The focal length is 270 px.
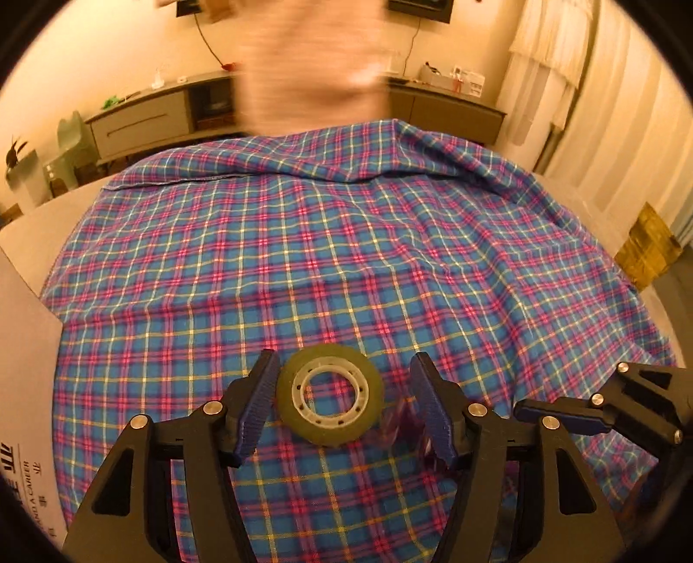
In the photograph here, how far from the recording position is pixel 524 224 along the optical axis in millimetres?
223

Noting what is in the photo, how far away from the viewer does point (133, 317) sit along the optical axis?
0.417ft

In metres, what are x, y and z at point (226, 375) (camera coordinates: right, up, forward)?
(-0.057, -0.043, 0.118)

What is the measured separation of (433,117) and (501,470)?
1.45 metres

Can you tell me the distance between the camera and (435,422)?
0.08m

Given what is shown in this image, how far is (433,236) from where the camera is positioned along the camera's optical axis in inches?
7.50

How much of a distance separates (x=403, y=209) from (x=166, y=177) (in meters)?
0.23

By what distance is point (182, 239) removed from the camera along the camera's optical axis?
171 millimetres

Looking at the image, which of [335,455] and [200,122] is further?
[200,122]

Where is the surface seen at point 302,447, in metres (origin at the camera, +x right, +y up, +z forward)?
(-0.018, -0.070, 0.102)

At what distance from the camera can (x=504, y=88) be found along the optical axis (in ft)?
3.42

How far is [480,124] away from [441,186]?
136.3 cm

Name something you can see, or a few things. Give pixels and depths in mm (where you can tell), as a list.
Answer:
- low sideboard [143,117]: 811 mm
- blurred person [312,65]
- cardboard box [26,368]
- plaid cloth [347,260]: 169 mm

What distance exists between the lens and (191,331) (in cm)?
12.9

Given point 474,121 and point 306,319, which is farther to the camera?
point 474,121

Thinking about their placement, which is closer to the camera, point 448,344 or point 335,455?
point 335,455

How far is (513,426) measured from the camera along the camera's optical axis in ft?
0.21

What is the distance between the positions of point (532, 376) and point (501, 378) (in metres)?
0.02
